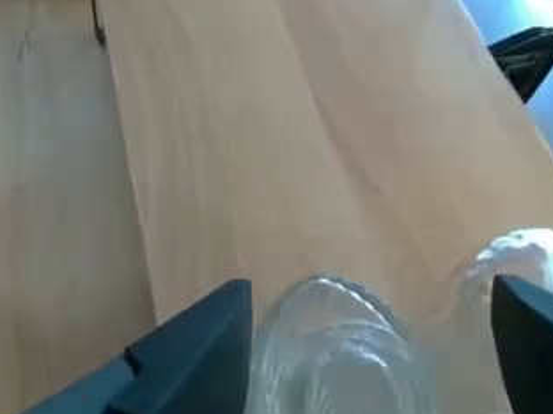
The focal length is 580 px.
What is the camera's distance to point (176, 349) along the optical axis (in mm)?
76

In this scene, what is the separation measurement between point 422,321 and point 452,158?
8.6cm

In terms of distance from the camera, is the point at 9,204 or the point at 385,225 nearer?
the point at 385,225

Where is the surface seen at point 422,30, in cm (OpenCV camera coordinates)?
(8.1, -9.7, 31.1)

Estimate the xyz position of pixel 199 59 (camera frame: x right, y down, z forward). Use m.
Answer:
(-0.035, -0.069, 0.271)

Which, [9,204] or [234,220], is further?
[9,204]

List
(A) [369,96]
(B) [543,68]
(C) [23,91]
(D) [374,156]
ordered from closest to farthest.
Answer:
(D) [374,156], (A) [369,96], (C) [23,91], (B) [543,68]

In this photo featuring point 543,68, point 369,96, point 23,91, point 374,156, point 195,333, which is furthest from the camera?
point 543,68

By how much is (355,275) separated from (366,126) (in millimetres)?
78

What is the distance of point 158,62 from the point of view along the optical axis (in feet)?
0.87

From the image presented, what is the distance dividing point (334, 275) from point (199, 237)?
0.175 feet

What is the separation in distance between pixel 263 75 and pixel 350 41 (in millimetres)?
56

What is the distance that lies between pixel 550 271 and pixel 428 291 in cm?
9.8

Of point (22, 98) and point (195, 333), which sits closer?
point (195, 333)

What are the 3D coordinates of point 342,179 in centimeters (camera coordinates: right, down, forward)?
(2.9, -1.2, 24.7)

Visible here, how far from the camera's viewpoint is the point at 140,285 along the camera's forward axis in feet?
0.83

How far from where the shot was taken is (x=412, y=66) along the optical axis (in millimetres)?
294

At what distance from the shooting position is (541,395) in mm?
82

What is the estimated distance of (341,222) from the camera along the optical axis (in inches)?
9.28

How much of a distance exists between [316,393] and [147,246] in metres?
0.11

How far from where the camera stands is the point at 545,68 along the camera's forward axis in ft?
1.16

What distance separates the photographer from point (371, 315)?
0.431 feet

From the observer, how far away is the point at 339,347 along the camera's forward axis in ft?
0.40
